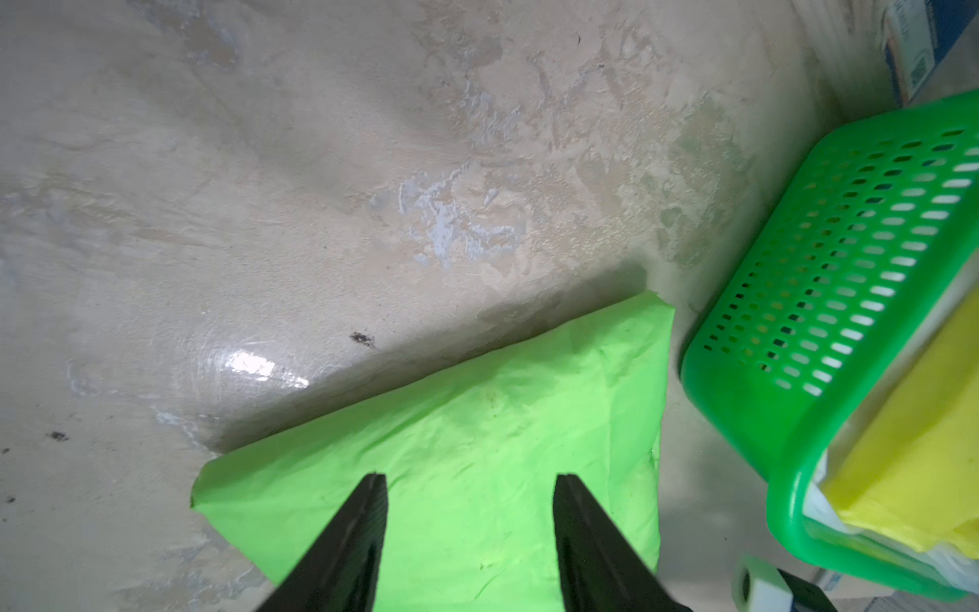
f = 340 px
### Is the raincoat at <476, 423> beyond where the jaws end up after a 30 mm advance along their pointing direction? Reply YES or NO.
YES

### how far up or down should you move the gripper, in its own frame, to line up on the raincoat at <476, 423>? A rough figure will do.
down by 4 cm

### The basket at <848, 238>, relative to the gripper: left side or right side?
right

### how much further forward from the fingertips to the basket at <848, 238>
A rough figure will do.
12 cm

